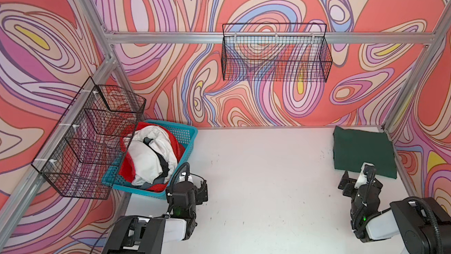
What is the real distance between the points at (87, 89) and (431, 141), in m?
1.248
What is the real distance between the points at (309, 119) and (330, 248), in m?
0.637
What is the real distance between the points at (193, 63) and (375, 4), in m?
0.705
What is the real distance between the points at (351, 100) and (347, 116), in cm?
9.8
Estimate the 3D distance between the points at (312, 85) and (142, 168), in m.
0.789
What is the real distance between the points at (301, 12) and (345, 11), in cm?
15.7
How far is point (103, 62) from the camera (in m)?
0.934
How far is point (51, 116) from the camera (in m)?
0.687
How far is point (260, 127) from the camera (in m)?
1.290
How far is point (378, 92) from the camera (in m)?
1.153
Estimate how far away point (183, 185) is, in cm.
76.2
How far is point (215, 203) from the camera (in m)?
0.978
